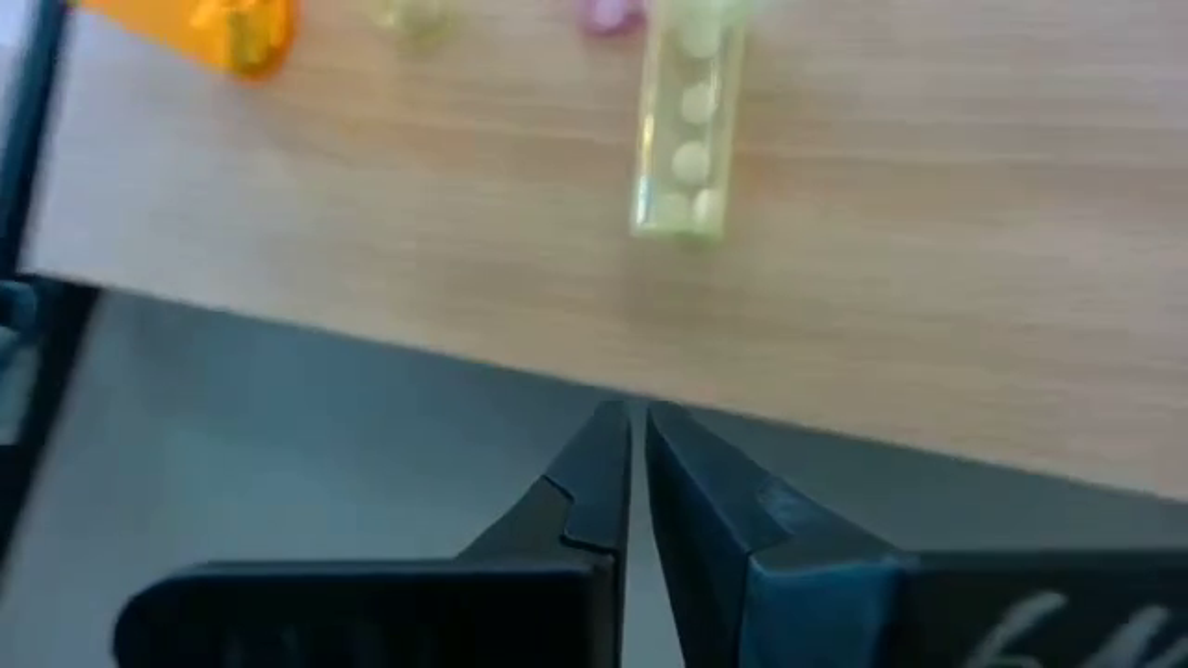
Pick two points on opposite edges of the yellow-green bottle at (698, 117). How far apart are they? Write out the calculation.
Physical size: about 2.5 cm
Edge pixels: (639, 112), (733, 121)
Size in the image = sqrt((733 - 639)^2 + (121 - 112)^2) = 94 px
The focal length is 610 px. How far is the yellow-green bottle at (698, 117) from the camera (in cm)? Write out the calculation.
Distance = focal length * physical size / size in the image = 610 * 2.5 / 94 = 16.2 cm
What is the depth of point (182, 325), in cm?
27.5
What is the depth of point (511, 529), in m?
0.06
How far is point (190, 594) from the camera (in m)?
0.03
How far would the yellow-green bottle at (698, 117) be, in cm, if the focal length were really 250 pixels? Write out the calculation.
Distance = focal length * physical size / size in the image = 250 * 2.5 / 94 = 6.6 cm
